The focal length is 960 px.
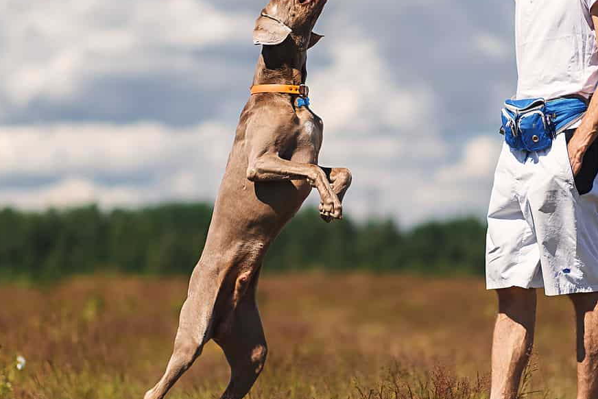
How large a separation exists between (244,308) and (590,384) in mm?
1909

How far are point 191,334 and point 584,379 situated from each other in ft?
6.84

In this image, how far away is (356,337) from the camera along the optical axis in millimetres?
15060

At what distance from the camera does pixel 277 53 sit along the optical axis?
5.37m

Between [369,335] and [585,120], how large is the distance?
1220cm

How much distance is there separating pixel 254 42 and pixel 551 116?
1689 mm

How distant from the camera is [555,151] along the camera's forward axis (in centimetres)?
485

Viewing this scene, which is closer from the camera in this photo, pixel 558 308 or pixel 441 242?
pixel 558 308

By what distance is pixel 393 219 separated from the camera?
141 feet

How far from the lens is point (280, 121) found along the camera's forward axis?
5.17m

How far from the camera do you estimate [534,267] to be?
4.98 m

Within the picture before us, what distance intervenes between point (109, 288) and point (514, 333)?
1777cm

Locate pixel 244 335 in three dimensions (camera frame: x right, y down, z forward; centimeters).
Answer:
(-30, 75, 541)

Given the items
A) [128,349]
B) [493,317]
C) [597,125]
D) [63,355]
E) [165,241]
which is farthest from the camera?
[165,241]

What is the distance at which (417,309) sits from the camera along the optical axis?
21742mm

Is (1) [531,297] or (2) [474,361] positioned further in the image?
(2) [474,361]

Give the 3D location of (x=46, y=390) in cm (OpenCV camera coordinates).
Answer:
(-202, 153, 801)

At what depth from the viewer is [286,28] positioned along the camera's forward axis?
5314mm

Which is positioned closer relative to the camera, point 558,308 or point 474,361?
point 474,361

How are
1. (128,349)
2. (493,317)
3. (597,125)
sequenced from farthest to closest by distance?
(493,317), (128,349), (597,125)

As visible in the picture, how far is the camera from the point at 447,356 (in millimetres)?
10589

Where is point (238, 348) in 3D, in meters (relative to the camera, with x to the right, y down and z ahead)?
(-0.33, 0.82, 5.41)

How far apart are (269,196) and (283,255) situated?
36.3 m
